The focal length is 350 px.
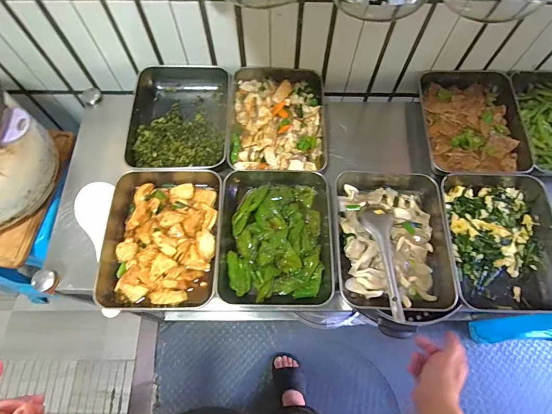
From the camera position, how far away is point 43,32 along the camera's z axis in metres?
0.69

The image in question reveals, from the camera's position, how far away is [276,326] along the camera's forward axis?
1313 millimetres

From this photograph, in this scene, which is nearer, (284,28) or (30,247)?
(284,28)

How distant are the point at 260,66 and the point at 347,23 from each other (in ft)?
0.68

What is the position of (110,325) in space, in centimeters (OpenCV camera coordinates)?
(-51.5, 36.7, 107.1)

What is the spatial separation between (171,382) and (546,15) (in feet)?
4.71

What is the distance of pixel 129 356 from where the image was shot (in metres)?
1.06

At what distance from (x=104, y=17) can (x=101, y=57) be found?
0.400ft

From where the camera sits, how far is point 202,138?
70.6 centimetres

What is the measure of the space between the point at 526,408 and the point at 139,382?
51.56 inches

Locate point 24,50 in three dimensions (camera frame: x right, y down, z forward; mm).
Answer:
(-540, -337, 741)

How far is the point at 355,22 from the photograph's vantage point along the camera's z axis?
2.017 ft

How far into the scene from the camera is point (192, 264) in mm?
611

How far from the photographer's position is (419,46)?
68.2 cm

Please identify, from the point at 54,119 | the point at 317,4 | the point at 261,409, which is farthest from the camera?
the point at 261,409

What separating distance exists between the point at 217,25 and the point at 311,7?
184mm

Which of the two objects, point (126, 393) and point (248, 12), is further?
point (126, 393)

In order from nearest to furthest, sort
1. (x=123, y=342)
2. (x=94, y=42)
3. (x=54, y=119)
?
1. (x=94, y=42)
2. (x=54, y=119)
3. (x=123, y=342)

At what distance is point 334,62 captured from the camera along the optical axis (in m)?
0.66

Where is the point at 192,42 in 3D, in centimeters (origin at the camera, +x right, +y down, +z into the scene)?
(-17.1, -33.6, 70.4)

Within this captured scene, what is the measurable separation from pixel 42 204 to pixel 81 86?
0.962ft

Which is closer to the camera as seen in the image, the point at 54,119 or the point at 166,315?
the point at 54,119

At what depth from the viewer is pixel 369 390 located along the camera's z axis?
1248mm
